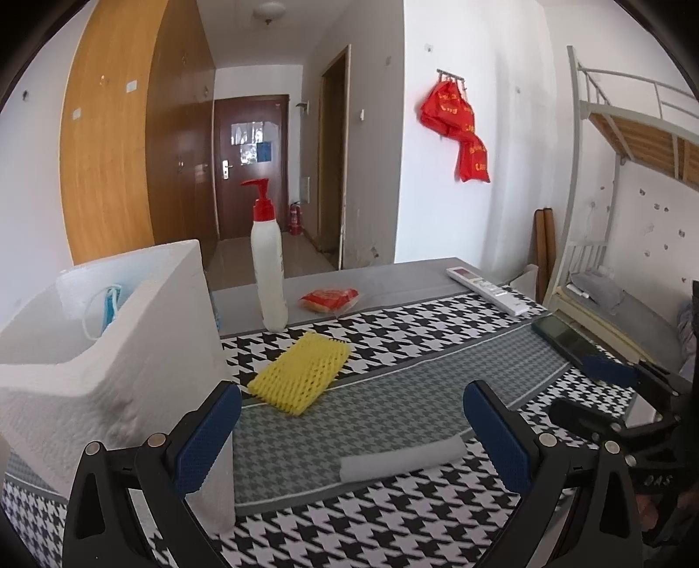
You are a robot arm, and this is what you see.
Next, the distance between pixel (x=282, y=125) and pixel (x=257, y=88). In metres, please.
0.69 metres

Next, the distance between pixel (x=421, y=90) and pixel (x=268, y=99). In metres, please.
2.78 metres

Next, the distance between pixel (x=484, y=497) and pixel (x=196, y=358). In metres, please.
0.24 metres

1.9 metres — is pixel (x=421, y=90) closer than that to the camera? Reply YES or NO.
YES

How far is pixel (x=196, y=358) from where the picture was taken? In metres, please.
0.16 metres

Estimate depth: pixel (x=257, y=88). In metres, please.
2.58 metres

